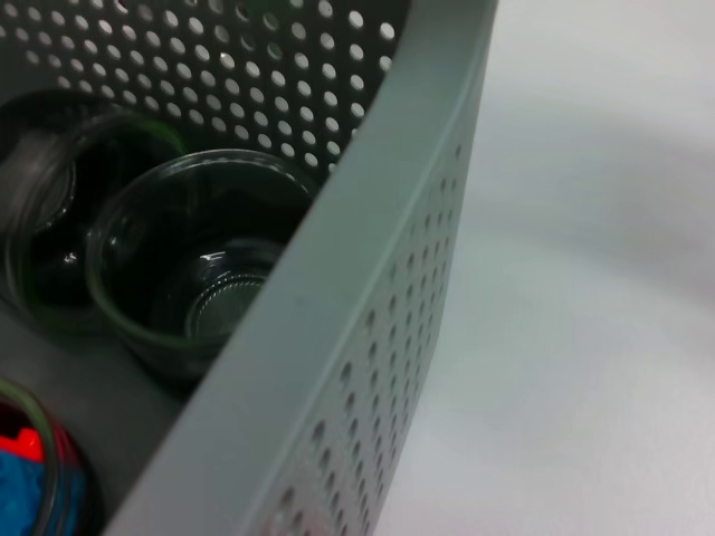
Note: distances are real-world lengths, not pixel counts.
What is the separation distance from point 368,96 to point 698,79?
19.2 centimetres

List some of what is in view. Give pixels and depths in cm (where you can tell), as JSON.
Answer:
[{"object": "bin", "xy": [369, 279], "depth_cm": 6.8}, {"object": "clear glass teacup", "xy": [191, 268]}]

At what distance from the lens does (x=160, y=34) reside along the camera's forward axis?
23.4cm

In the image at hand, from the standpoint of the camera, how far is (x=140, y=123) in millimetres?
216

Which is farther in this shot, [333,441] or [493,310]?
[493,310]

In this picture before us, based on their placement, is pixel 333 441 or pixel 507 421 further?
pixel 507 421

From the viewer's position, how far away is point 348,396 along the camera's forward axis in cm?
10.7

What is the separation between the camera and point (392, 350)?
0.445ft

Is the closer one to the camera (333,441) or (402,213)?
(402,213)

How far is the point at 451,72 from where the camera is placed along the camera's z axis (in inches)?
3.20

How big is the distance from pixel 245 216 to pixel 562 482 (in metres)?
0.136

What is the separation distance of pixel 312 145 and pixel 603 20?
0.641ft

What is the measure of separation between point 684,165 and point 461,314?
121 millimetres

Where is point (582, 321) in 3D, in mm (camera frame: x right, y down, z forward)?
(83, 17, 244)

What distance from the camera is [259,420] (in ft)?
0.194

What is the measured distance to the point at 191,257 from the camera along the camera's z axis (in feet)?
0.799

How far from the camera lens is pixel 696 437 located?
0.714ft

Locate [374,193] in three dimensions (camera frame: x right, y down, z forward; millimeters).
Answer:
(3, -9, 73)
